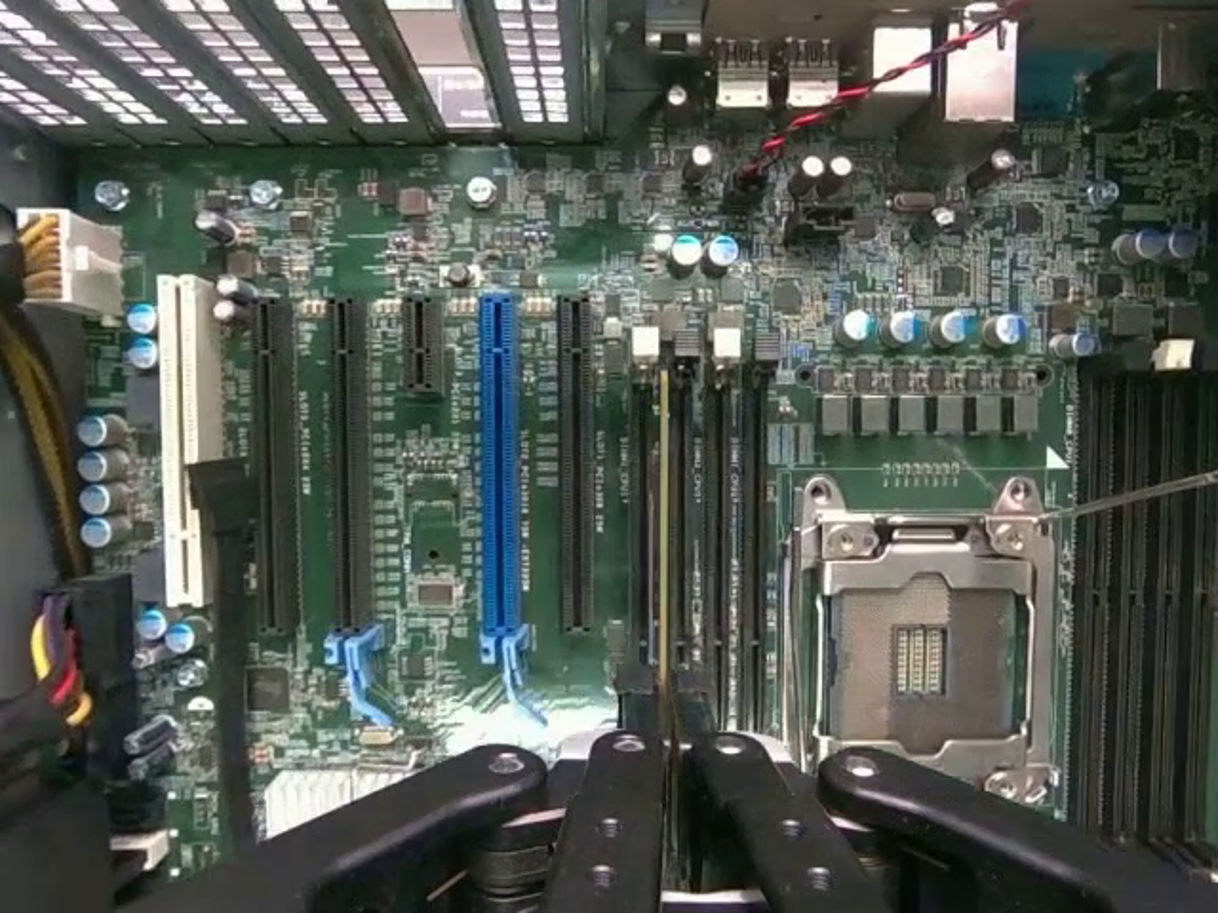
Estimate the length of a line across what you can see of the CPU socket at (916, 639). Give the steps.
Real size: about 6.9 cm
Edges: (811, 638), (1054, 641)
Size in the image = sqrt((1054 - 811)^2 + (641 - 638)^2) = 243 px
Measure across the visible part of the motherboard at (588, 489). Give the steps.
Real size: about 26.9 cm
Edges: (100, 514), (1077, 465)
Size in the image = sqrt((1077 - 100)^2 + (514 - 465)^2) = 978 px
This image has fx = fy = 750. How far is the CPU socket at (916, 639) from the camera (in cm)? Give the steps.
Distance = focal length * real size / size in the image = 750 * 6.9 / 243 = 21.3 cm
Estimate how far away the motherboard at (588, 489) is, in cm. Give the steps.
Distance = focal length * real size / size in the image = 750 * 26.9 / 978 = 20.6 cm
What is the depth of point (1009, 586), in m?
0.204
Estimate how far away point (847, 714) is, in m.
0.208
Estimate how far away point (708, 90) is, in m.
0.194
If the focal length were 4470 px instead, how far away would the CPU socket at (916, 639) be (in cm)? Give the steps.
Distance = focal length * real size / size in the image = 4470 * 6.9 / 243 = 126.9 cm
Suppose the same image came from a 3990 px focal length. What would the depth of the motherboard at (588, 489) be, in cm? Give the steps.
Distance = focal length * real size / size in the image = 3990 * 26.9 / 978 = 109.7 cm
